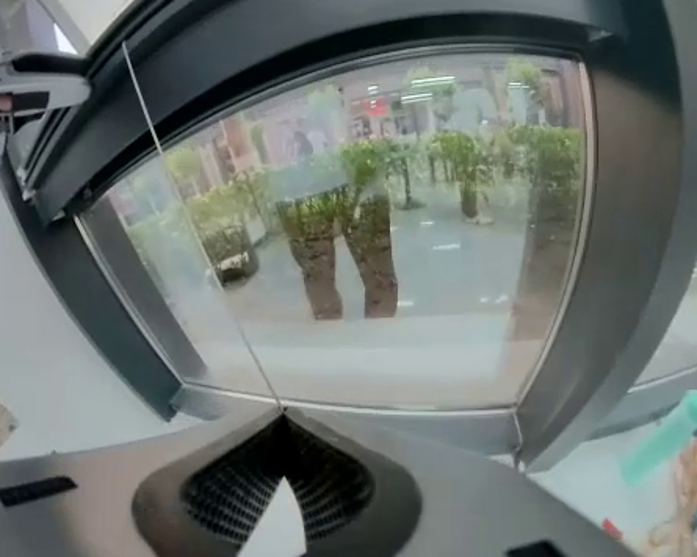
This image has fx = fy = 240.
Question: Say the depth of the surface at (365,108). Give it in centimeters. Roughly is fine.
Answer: Approx. 25 cm

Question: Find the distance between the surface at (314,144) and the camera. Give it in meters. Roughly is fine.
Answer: Approx. 0.28 m

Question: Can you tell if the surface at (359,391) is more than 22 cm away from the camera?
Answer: Yep

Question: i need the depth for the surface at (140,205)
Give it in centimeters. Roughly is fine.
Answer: Approx. 33 cm

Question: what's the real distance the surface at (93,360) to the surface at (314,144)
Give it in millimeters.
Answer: Approx. 658 mm

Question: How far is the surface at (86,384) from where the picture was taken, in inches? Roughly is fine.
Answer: Approx. 12 in

